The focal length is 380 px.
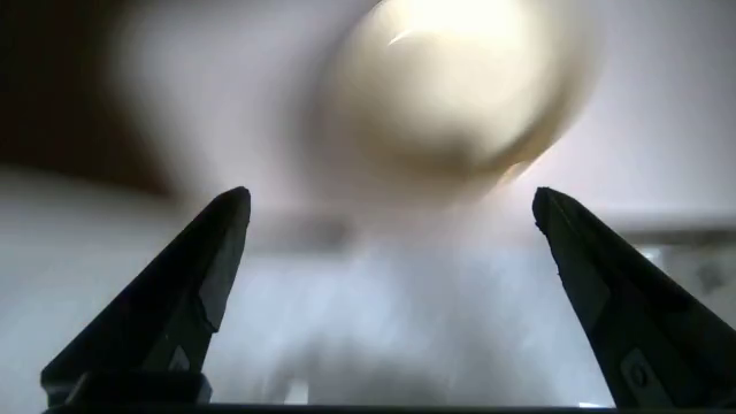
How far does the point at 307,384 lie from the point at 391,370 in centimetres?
16.1

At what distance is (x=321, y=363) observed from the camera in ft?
2.204

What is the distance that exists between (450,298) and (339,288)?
0.196 meters

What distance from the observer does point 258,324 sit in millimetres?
723

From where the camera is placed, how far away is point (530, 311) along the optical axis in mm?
576

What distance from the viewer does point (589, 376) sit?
21.12 inches

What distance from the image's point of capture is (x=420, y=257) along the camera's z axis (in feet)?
2.113

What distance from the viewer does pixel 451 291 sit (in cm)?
61.8

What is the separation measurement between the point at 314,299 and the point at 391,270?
15.5 centimetres

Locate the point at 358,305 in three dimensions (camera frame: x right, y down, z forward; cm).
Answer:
(-1.5, 17.6, 66.4)

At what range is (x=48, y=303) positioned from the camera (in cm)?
56.0

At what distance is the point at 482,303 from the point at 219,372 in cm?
52.7

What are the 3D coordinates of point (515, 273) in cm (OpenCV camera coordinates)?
(23.5, 10.6, 59.3)

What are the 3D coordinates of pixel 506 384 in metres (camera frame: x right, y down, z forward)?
(0.213, 0.273, 0.571)

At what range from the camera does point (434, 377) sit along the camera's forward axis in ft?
1.990

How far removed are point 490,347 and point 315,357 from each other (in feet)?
0.996

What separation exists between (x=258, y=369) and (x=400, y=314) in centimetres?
30.2

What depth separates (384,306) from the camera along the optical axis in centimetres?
64.9
